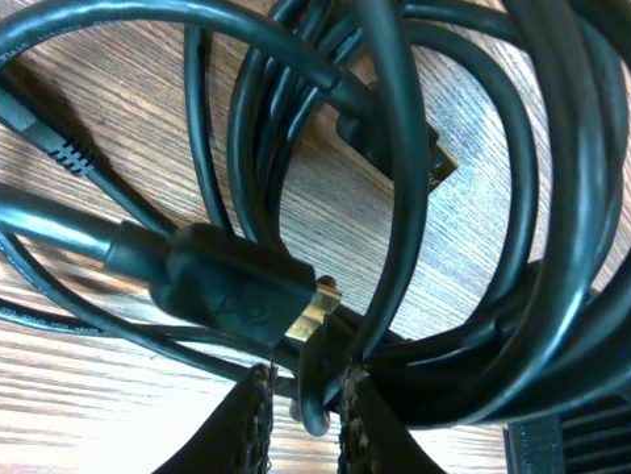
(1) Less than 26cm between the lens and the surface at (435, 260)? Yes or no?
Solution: Yes
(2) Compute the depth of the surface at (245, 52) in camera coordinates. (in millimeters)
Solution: Roughly 118mm.
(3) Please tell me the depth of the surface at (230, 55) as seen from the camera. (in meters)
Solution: That's 0.117m.
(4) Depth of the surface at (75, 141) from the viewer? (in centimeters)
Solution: Its depth is about 11.4cm.
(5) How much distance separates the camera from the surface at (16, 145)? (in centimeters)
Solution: About 11.2cm from the camera.
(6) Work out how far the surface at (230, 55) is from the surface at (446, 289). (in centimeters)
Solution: About 16.0cm, straight-line.
